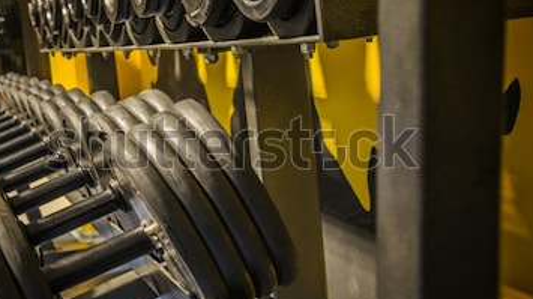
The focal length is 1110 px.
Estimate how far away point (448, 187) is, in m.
0.71
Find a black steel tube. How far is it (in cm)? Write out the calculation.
Position in the image: (96, 259)
Opposite edges: (47, 280), (149, 238)
Apparent size = sqrt((149 - 47)^2 + (280 - 238)^2) = 110 px
Actual size ≈ 12.0 cm
Distance from the camera = focal length * actual size / apparent size = 1110 * 12.0 / 110 = 121.1 cm
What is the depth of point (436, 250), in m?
0.71
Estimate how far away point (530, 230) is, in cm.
120.2
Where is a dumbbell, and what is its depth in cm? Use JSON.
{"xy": [38, 283], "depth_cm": 111.7}
